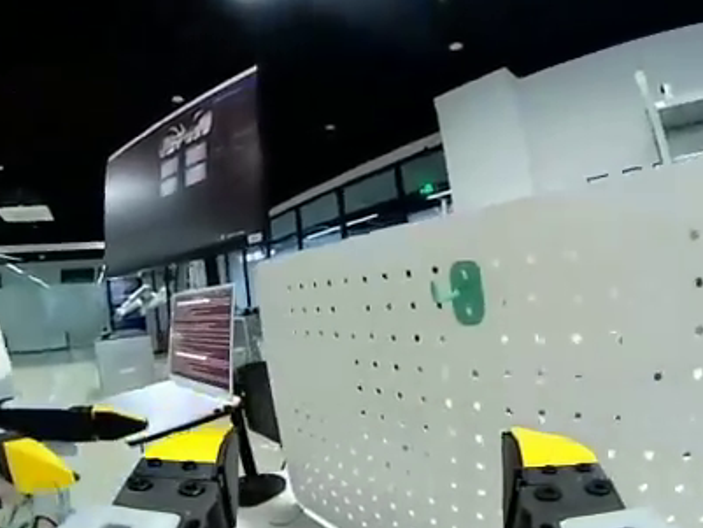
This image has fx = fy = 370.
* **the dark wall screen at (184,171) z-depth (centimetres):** 71.2
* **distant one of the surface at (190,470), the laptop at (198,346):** laptop at (198,346)
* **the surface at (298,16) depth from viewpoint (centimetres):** 195.8
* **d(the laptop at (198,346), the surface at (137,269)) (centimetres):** 24.9
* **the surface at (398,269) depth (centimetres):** 29.5
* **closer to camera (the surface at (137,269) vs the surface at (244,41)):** surface at (137,269)
